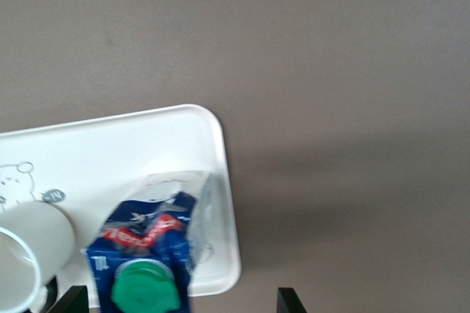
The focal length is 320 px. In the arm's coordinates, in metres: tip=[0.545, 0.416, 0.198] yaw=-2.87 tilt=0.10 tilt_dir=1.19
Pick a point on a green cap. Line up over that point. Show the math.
Green cap: at (143, 290)
Where the gripper would land: (189, 281)
Gap right in the picture ≈ -0.024 m
Gap up in the picture ≈ -0.001 m
Picture right, in the arm's axes = (cos(yaw), sin(yaw)) = (cos(-2.87), sin(-2.87)) = (-0.963, -0.268)
Picture up, in the arm's axes = (-sin(yaw), cos(yaw)) = (0.268, -0.963)
Move = gap right · picture right + gap up · picture up = -0.024 · (-0.963, -0.268) + (-0.001) · (0.268, -0.963) = (0.023, 0.007) m
Target = tip + move = (0.545, 0.416) + (0.023, 0.007) = (0.568, 0.423) m
Distance to move = √(0.023² + 0.007²) = 0.024 m
Lined up before moving (within 0.02 m)? 0.024 ≥ 0.02, so no
